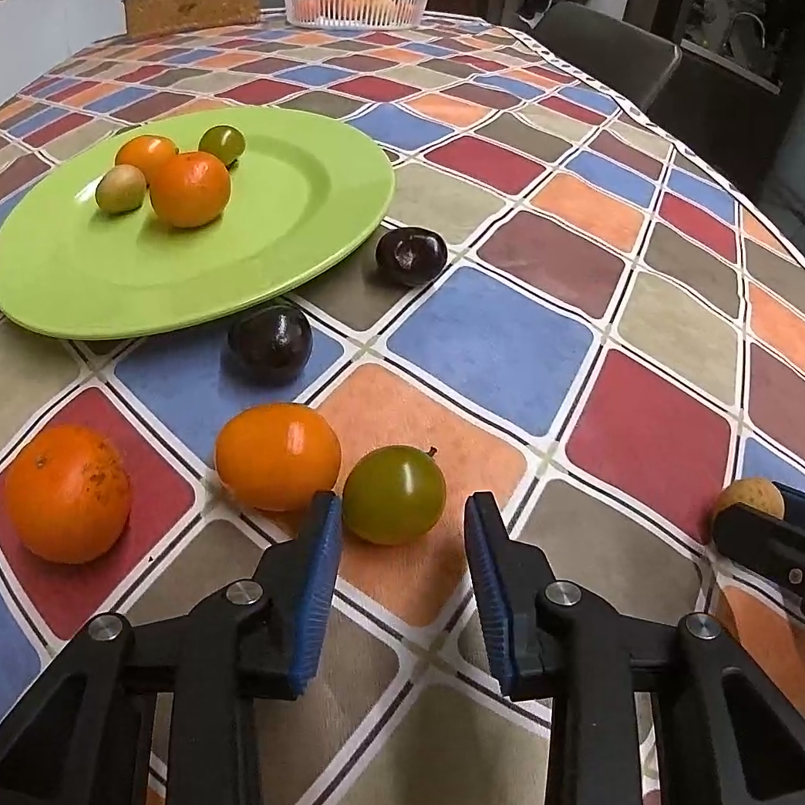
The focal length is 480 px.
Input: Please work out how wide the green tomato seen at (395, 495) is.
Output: 2.7 cm
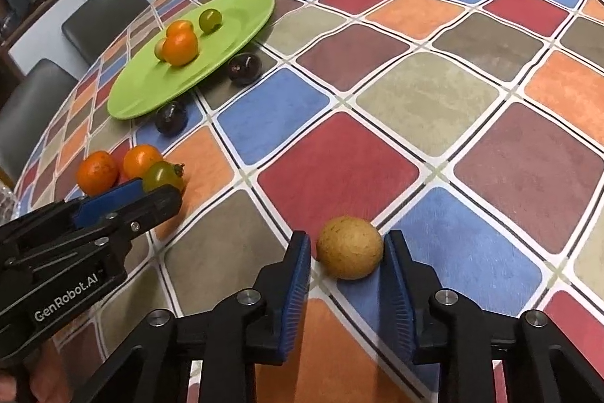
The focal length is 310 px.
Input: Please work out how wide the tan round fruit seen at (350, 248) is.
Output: 2.6 cm
